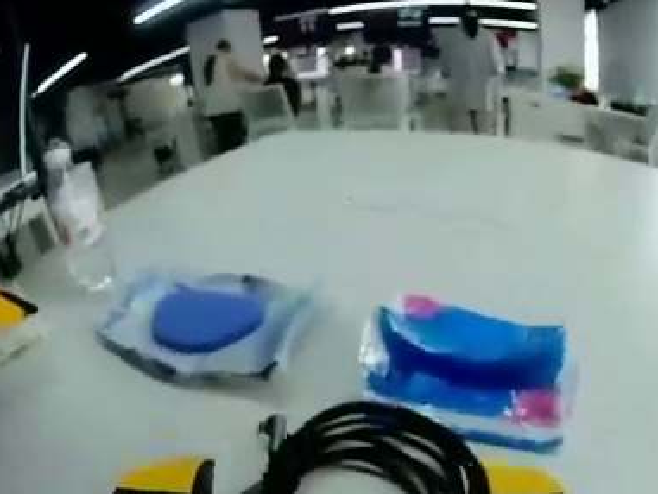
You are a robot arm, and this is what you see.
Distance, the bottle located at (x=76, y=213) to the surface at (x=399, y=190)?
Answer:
0.440m.
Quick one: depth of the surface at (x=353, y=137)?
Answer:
0.953m.
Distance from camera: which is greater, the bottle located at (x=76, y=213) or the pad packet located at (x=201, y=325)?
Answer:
The bottle.
